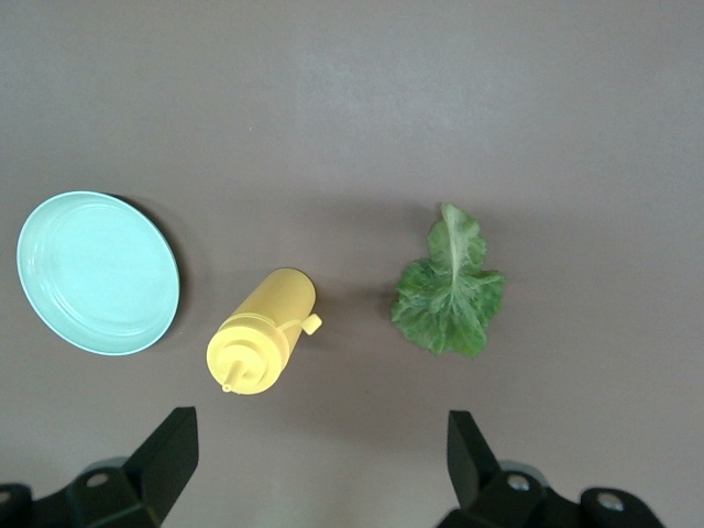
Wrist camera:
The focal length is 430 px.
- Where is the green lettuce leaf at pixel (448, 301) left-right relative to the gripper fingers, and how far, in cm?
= 11.4 right
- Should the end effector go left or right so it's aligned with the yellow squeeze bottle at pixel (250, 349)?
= left
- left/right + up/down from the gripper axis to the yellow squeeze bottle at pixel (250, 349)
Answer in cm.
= 6.8 left and 2.3 down
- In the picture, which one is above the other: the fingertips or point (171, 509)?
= the fingertips
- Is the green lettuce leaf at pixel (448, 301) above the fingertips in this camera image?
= yes
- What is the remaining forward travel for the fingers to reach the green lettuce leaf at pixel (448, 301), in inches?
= 11.6
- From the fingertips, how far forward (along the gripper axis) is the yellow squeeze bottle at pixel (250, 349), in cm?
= 16.2
